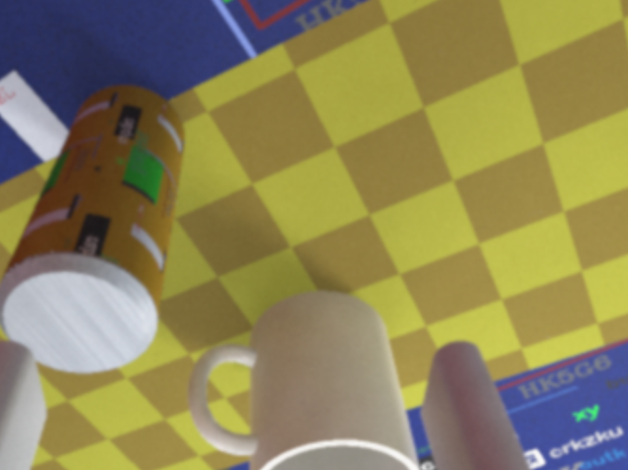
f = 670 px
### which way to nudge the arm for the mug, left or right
Right

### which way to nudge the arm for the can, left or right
Left

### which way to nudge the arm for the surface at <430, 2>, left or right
Right

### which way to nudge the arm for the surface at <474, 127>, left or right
Right

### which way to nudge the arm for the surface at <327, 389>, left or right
Right

